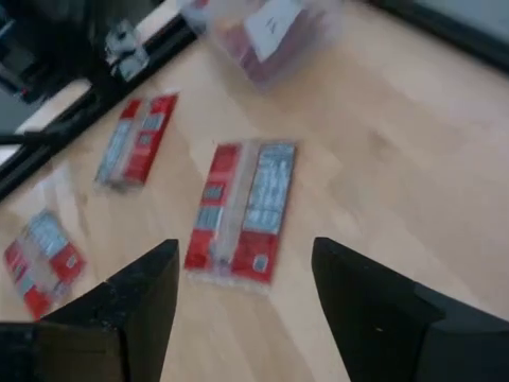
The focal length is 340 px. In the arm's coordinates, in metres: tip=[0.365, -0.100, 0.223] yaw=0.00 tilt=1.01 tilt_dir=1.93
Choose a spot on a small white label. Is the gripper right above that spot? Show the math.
Small white label: pixel (269, 21)
Spot straight below the gripper: (360, 343)
Gap right in the picture ≈ -0.009 m
Gap up in the picture ≈ 0.312 m
Picture right, in the arm's axes = (cos(yaw), sin(yaw)) = (cos(0.00), sin(0.00)) = (1.000, 0.000)
Picture up, in the arm's axes = (-sin(yaw), cos(yaw)) = (0.000, 1.000)
Move = gap right × picture right + gap up × picture up = -0.009 × (1.000, 0.000) + 0.312 × (0.000, 1.000) = (-0.009, 0.312) m
Goal = tip + move = (0.365, -0.100) + (-0.009, 0.312) = (0.356, 0.212) m
Distance to move = √((-0.009)² + 0.312²) = 0.312 m
Lined up (within 0.02 m)? 0.312 ≥ 0.02, so no
